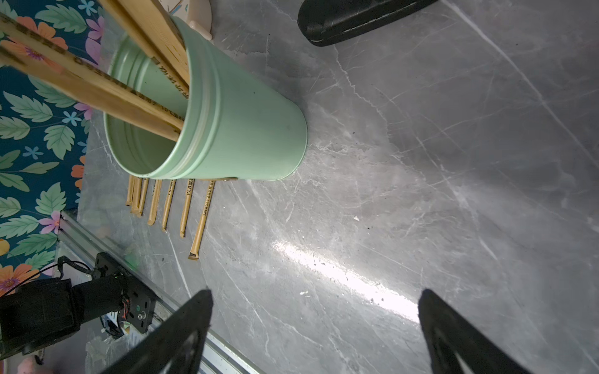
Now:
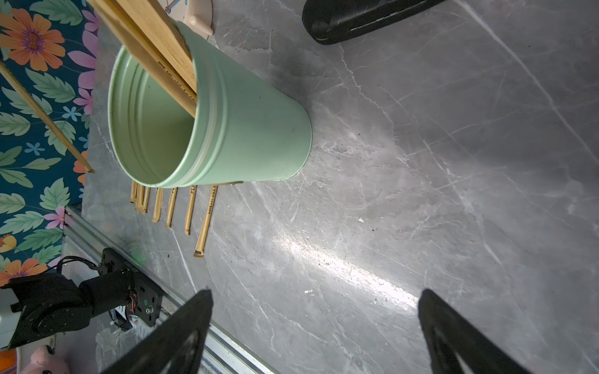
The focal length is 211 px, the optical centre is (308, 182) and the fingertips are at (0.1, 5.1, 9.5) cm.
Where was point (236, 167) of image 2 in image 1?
[231, 162]
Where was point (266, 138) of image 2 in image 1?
[260, 133]
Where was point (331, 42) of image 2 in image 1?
[325, 43]
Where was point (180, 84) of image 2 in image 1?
[175, 80]
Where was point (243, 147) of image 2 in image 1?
[238, 142]
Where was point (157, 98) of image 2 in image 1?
[152, 95]
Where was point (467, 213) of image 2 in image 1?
[462, 209]
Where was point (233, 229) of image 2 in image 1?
[229, 231]
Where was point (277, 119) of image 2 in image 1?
[272, 115]
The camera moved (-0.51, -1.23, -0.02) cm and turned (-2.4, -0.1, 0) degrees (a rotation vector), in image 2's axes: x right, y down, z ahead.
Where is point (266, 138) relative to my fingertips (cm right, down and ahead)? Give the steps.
Same point in image 1: (260, 133)
Lens distortion: small
With the camera's turn undone = (260, 133) rotated by (2.4, 0.1, 0) degrees = (260, 124)
Shift in y = 124 − 138 = -14 px
Pixels from centre = 124 − 182 = -58 px
Depth = (focal length × move down − pixels from centre × move ahead) ÷ shift = (211 × (-1.23) − (-58) × (-0.02)) ÷ (-14) = (-259.53 − 1.16) ÷ (-14) = -260.69 ÷ (-14) = 18.6 cm
Right of the camera ≈ -3.8 cm
Down from the camera ≈ -3.6 cm
Offset = (right, down, depth) − fingertips = (-3.8, -3.6, 18.6) − (0.1, 5.1, 9.5) = (-3.9, -8.7, 9.1) cm
Between the fingers? no
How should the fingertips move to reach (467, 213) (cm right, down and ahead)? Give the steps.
Same point in image 1: (462, 209)
Lens distortion: small
With the camera's turn undone = (462, 209) rotated by (2.4, 0.1, 0) degrees = (462, 200)
Shift in y = 200 − 213 = -13 px
Pixels from centre = 200 − 182 = 18 px
Depth = (focal length × move down − pixels from centre × move ahead) ÷ shift = (211 × (-1.23) − 18 × (-0.02)) ÷ (-13) = (-259.53 − (-0.36)) ÷ (-13) = -259.17 ÷ (-13) = 19.9 cm
Right of the camera = (x − centre x) × depth ÷ focal length = (467 − 308) × 19.9 ÷ 211 = 15.0 cm
Down from the camera = (y − centre y) × depth ÷ focal length = (213 − 182) × 19.9 ÷ 211 = 2.9 cm
Offset = (right, down, depth) − fingertips = (15.0, 2.9, 19.9) − (0.1, 5.1, 9.5) = (14.9, -2.2, 10.4) cm
Between the fingers? no
